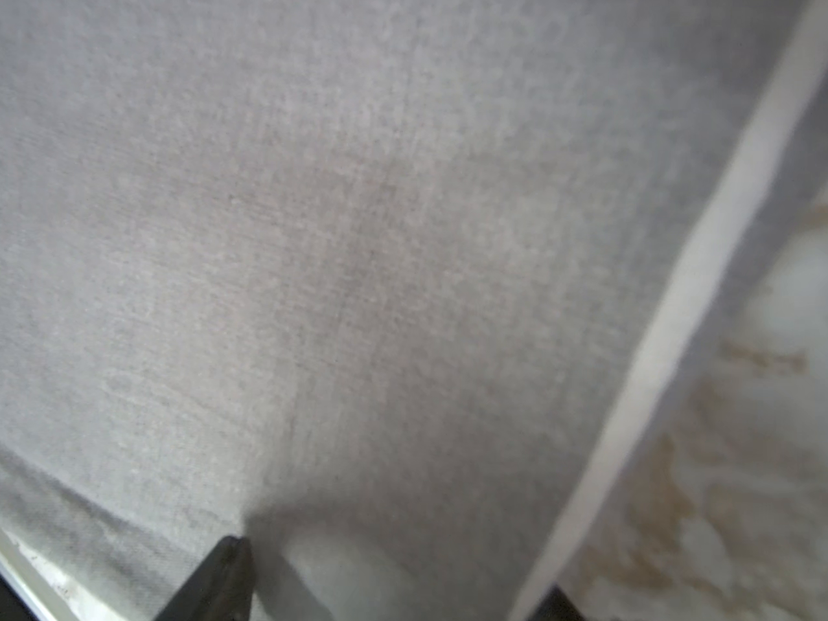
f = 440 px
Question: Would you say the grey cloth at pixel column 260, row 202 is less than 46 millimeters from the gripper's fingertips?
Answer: nope

